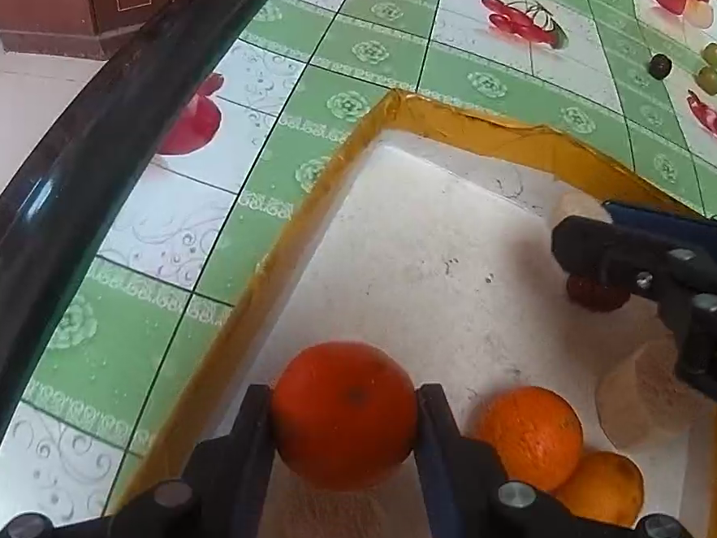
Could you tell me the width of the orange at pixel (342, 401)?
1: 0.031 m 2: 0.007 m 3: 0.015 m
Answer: 1
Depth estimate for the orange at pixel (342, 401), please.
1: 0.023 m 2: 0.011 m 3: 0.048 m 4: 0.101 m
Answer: 4
